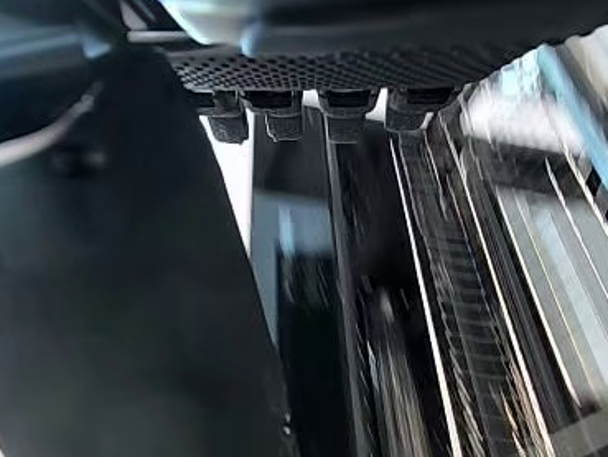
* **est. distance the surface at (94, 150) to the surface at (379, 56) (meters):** 0.05
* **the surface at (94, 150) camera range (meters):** 0.05
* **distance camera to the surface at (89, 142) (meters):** 0.05
